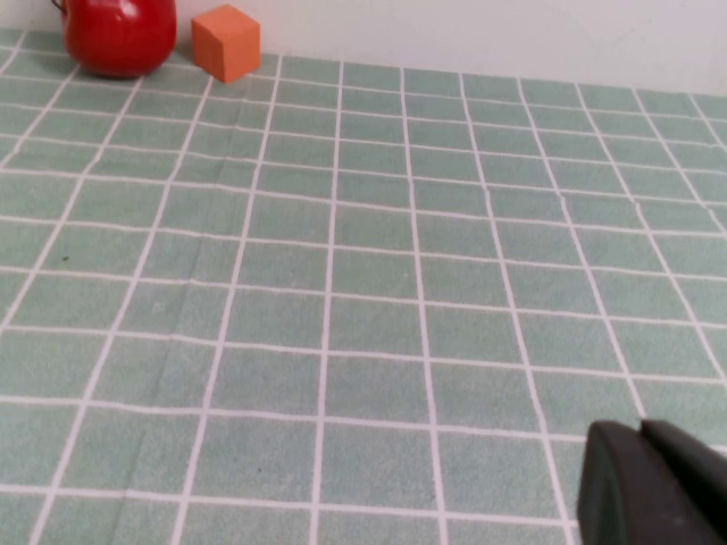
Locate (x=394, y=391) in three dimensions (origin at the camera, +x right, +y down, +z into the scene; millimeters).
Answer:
(18, 51, 313)

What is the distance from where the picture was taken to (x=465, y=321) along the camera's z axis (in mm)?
354

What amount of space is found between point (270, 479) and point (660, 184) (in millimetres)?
355

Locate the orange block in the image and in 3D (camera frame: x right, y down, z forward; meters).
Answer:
(226,42), at (-0.091, -0.170, 0.493)

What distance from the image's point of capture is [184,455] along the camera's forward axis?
0.900 feet

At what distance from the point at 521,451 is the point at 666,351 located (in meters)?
0.113

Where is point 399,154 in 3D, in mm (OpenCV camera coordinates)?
(31, -86, 470)

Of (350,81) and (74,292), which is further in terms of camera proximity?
(350,81)

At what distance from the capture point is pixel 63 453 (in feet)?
0.881

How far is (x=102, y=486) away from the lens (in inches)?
10.25

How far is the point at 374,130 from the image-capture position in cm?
49.0

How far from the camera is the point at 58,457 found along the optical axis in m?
0.267

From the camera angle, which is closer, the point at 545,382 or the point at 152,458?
the point at 152,458

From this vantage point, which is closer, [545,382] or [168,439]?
[168,439]

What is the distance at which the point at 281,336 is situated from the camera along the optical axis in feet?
1.080

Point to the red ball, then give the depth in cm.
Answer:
(118, 33), 45.8 cm

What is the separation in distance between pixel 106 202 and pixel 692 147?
0.425m

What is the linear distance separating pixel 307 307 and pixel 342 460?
9.0 cm

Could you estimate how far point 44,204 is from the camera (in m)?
0.380
